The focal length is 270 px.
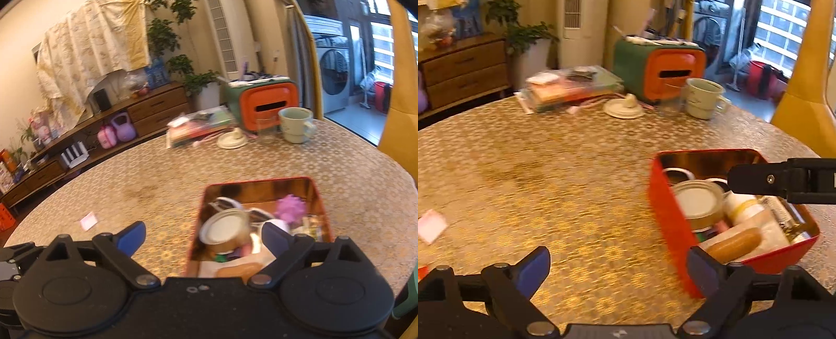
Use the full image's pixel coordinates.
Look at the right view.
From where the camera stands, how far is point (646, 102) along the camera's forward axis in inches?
23.86

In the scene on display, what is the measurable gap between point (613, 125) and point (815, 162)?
448mm

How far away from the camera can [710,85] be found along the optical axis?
0.591 m

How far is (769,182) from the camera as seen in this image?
0.135m

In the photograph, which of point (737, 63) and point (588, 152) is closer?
point (588, 152)

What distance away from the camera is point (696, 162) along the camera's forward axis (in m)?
0.379

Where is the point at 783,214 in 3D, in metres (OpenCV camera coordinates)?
(0.193, 0.052, 0.283)

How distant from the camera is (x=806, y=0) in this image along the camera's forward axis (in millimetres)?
1827

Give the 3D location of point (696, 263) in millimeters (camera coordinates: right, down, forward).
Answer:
(33, 44, 117)

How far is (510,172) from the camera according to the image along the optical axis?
39.1 centimetres

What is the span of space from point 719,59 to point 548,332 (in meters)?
2.618

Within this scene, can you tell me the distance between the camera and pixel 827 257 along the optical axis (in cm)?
30.5

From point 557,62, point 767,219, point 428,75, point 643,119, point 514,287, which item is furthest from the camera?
point 557,62

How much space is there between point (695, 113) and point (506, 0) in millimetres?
1479

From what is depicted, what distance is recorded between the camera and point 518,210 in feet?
1.096

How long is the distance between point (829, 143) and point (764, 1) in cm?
238.5

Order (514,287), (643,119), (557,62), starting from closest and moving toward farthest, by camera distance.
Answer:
(514,287) → (643,119) → (557,62)

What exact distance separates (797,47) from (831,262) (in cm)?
283.9

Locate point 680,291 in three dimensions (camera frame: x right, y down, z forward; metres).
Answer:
(0.059, 0.132, 0.264)

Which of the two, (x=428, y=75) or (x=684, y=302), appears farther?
(x=428, y=75)

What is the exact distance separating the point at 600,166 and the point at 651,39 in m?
0.347

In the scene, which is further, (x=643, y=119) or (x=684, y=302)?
(x=643, y=119)

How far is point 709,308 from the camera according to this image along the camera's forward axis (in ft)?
0.216
